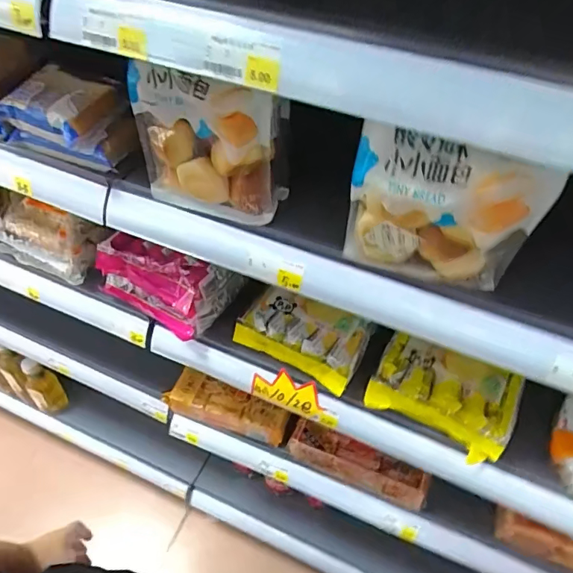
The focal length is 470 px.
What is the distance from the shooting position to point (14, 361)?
3.799 feet

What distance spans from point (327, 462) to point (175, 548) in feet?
2.347

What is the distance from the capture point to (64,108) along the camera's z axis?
0.478 m

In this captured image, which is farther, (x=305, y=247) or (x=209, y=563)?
(x=209, y=563)

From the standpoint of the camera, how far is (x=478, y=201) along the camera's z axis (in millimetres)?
340

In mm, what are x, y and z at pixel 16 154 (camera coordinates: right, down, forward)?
(-319, -157, 553)

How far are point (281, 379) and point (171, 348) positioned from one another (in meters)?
0.177

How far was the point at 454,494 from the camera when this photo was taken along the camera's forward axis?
77.9 centimetres

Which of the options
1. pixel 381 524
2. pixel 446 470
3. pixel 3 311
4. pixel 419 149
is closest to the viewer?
pixel 419 149

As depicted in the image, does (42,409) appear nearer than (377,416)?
No

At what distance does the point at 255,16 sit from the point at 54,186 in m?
0.336

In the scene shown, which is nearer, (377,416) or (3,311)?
(377,416)

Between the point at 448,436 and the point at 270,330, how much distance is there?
26.6 cm

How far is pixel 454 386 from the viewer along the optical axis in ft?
1.951

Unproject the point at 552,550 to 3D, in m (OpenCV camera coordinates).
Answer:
(0.411, 0.409, 0.724)

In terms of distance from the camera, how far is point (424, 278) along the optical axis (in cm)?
43.6

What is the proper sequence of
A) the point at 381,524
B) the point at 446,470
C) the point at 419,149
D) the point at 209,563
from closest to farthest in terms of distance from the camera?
the point at 419,149 → the point at 446,470 → the point at 381,524 → the point at 209,563

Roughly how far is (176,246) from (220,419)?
466mm

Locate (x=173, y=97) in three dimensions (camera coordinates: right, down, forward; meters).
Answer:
(-0.100, -0.168, 0.415)

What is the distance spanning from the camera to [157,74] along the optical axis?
414mm

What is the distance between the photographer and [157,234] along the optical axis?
1.634ft

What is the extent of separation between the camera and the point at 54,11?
0.397m

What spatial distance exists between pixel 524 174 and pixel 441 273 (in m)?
0.128
